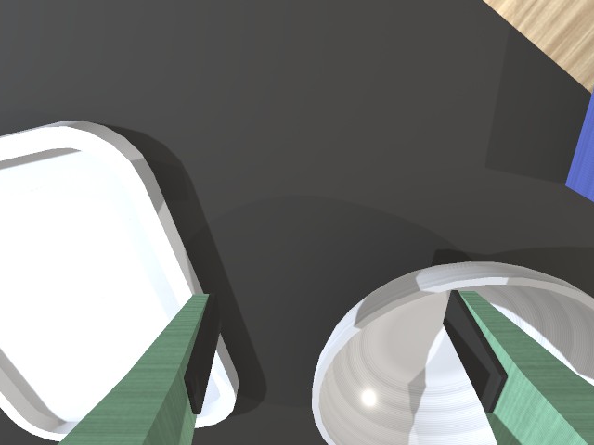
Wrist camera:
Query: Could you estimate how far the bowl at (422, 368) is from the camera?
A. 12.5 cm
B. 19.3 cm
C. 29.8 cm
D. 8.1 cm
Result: B
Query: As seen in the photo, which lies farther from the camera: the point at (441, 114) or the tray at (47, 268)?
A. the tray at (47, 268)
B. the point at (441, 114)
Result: A
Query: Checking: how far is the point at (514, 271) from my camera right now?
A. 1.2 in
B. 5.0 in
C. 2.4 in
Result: B
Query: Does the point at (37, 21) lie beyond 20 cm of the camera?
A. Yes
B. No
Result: B
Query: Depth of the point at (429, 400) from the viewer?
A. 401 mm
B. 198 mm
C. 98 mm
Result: B
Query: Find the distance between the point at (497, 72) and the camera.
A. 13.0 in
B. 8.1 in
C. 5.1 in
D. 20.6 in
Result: C
